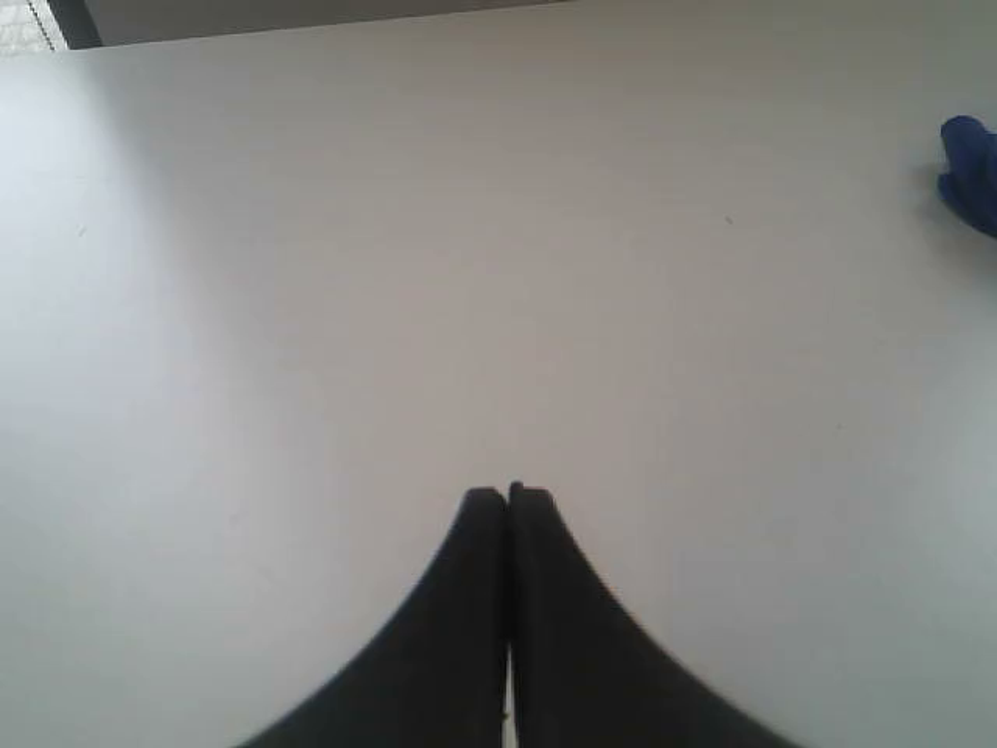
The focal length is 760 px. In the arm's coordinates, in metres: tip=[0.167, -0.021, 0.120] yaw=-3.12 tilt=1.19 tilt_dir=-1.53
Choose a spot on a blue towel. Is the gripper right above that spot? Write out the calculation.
Blue towel: at (974, 173)
Where the gripper would land: below the image
Error right in the image ≈ 0.229 m
Error up in the image ≈ 0.271 m
Image right, in the arm's axes = (cos(yaw), sin(yaw)) = (cos(-3.12), sin(-3.12)) = (-1.000, -0.022)
Image up, in the arm's axes = (-sin(yaw), cos(yaw)) = (0.022, -1.000)
Move = error right × image right + error up × image up = 0.229 × (-1.000, -0.022) + 0.271 × (0.022, -1.000) = (-0.223, -0.276) m
Goal = tip + move = (0.167, -0.021) + (-0.223, -0.276) = (-0.056, -0.297) m
Length of the move = √((-0.223)² + (-0.276)²) = 0.355 m
Lined up (within 0.02 m)? 0.355 ≥ 0.02, so no
